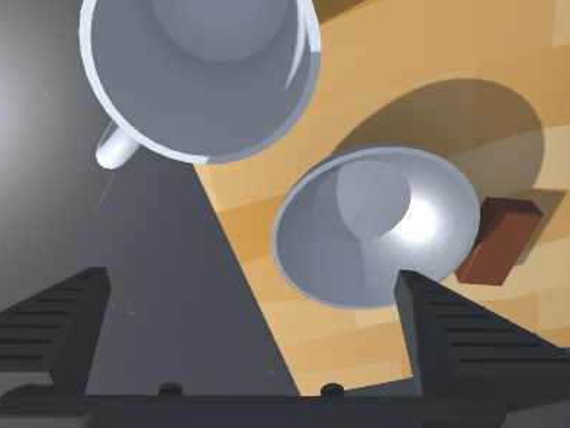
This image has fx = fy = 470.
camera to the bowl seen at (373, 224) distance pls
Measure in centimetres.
The depth is 29.1 cm.
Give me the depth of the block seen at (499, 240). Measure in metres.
About 0.287 m.
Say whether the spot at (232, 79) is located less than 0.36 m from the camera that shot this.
yep
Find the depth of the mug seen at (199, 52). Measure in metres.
Approximately 0.224 m.
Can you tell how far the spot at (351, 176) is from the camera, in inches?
About 10.6 in from the camera.
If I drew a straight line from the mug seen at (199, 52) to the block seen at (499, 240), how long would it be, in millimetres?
About 204 mm, straight-line.
